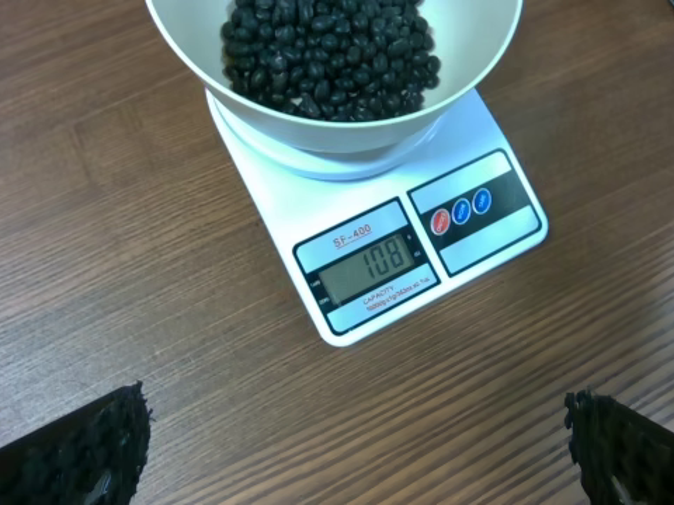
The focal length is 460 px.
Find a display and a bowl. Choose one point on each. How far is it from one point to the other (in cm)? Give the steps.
Display: pixel (384, 260), depth ~ 25.5 cm
Bowl: pixel (473, 25), depth ~ 23.5 cm
Gap in the image plane ~ 13.0 cm
Depth gap = 25.5 - 23.5 = 2.0 cm
Total distance = sqrt(gap in the image plane**2 + depth gap**2) = sqrt(13.0**2 + 2.0**2) = 13.2 cm
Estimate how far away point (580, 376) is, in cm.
27.3
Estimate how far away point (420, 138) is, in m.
0.25
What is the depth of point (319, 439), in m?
0.25
